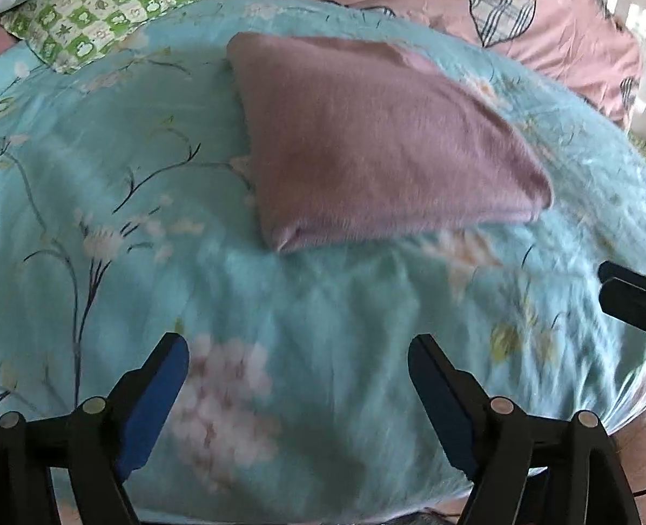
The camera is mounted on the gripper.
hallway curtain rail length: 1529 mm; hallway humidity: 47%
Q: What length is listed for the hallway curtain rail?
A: 1529 mm
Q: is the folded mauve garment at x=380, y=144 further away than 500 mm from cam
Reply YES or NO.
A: NO
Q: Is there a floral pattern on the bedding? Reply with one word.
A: Yes
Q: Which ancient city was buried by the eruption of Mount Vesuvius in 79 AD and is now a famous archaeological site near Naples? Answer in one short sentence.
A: The city was Pompeii.
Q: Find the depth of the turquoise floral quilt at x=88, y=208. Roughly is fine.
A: 166 mm
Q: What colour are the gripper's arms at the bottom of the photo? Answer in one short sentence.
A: The gripper's arms are black.
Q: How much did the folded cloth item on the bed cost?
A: Can't tell from the photo.
